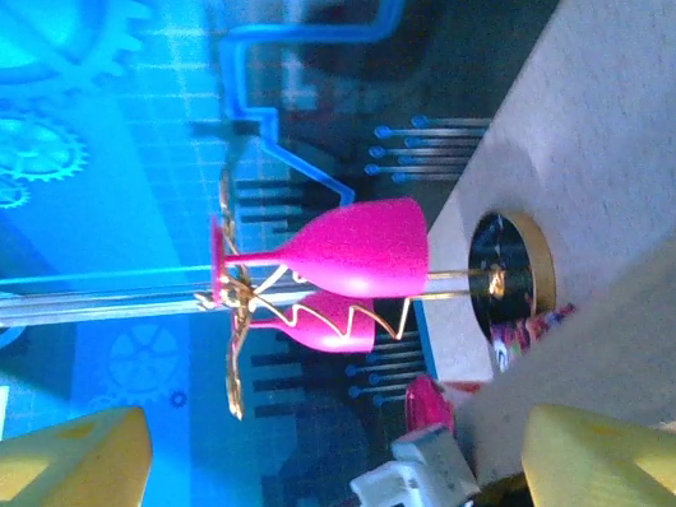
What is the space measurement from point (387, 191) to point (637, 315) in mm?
519

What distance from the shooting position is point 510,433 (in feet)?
0.804

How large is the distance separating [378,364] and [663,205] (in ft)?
2.014

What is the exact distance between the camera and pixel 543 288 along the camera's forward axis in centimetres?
46.6

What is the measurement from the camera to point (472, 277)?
1.952 feet

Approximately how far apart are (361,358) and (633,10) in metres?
0.666

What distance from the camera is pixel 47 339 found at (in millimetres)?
834

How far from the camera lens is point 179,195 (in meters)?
0.634

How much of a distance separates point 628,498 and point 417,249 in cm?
33.2

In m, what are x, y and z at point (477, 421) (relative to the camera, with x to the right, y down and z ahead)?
(0.078, 0.094, 0.280)

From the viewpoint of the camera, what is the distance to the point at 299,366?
868 mm

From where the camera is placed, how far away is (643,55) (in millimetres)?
343

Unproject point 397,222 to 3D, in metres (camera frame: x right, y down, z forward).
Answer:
(0.047, -0.025, 0.397)

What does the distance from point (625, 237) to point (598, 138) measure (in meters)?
0.082

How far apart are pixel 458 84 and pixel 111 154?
1.251 ft

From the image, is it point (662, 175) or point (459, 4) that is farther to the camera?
point (459, 4)

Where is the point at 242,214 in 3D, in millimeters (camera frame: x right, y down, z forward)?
(-133, -54, 695)

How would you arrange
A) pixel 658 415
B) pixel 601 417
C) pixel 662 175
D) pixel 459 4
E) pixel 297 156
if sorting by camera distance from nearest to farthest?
pixel 601 417
pixel 658 415
pixel 662 175
pixel 459 4
pixel 297 156

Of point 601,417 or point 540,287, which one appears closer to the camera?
point 601,417

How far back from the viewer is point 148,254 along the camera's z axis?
76.1 cm

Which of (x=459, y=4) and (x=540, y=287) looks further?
(x=540, y=287)

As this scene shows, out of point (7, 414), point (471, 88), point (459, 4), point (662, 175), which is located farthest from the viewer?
point (7, 414)

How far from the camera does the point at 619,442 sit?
0.075 metres
